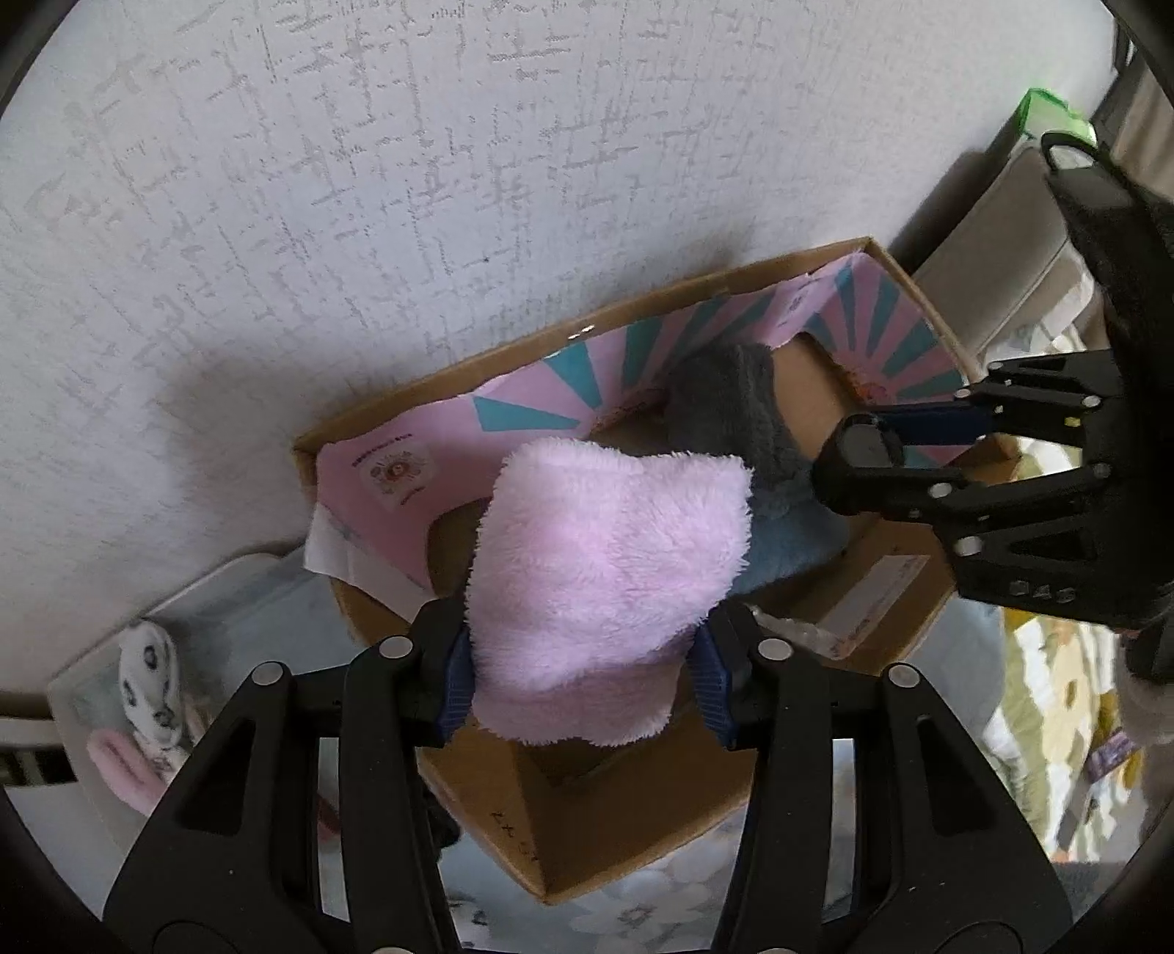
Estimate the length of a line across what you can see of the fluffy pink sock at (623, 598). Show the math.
True span ~ 4.8 cm
Opposite edges: (469, 582), (709, 608)
Span in pixels = sqrt((709 - 469)**2 + (608 - 582)**2) = 241 px
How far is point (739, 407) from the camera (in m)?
0.196
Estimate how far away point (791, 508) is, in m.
0.190
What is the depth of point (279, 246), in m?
0.076
